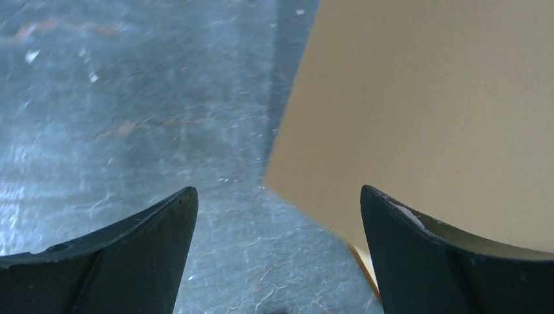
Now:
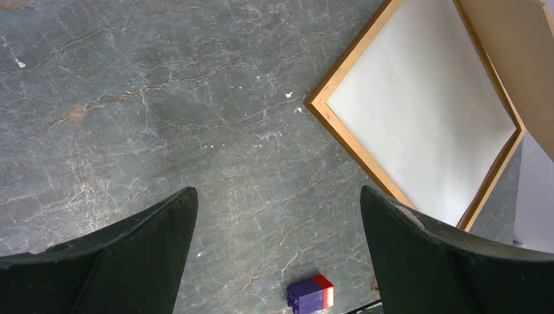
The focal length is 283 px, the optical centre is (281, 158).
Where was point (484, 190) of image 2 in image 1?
hidden
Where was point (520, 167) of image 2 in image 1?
hidden
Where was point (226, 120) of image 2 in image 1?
[242, 159]
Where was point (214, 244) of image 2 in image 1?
[206, 270]
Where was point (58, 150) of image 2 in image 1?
[98, 157]
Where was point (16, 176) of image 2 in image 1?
[54, 173]
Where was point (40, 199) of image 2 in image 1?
[67, 199]
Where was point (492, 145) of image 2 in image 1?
hidden
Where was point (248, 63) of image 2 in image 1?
[269, 117]
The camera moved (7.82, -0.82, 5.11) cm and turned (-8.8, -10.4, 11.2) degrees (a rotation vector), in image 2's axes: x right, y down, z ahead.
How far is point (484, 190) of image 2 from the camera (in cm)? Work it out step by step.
Match in image 1: hidden, so can't triangulate
Depth by eye ≈ 56.9 cm
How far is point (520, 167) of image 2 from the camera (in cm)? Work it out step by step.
Match in image 1: hidden, so can't triangulate
Depth by eye ≈ 64.9 cm
